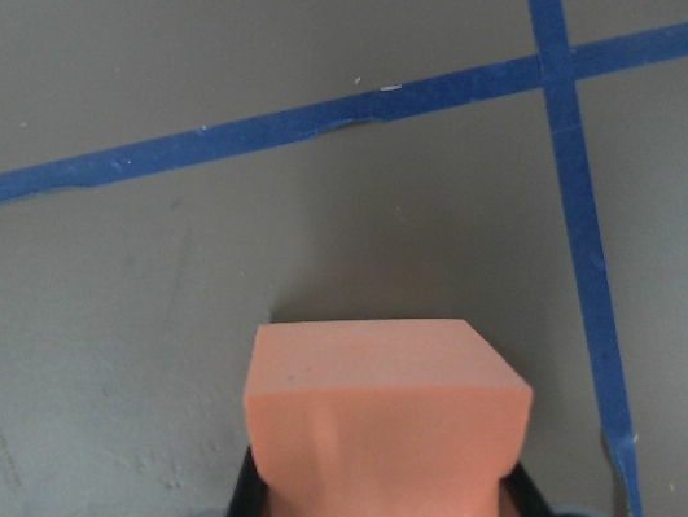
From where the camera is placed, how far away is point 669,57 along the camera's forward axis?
18.3cm

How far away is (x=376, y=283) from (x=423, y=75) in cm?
6.4

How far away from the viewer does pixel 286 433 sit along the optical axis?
0.13 metres

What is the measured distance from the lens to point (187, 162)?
0.18 metres

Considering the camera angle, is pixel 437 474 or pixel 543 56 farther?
pixel 543 56

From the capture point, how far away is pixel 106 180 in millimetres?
178

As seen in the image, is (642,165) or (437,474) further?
(642,165)

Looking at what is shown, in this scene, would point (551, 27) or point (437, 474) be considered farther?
point (551, 27)

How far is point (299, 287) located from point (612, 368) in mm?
104

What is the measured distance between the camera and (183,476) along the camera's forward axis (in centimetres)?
19.3

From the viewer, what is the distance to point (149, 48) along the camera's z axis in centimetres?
17.4

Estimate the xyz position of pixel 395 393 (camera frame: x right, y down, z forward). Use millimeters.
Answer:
(11, 29, 128)

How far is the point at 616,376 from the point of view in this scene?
196 millimetres

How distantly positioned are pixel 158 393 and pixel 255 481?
6.9cm

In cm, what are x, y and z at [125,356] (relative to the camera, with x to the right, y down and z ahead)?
(-6.8, 3.1, 18.6)

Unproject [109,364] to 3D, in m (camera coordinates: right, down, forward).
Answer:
(-0.073, 0.033, 0.186)

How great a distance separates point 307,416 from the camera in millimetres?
127

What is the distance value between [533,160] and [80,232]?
0.455ft

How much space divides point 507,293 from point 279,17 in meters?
0.11

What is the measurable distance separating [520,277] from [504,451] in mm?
70

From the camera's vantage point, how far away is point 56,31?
17.2cm
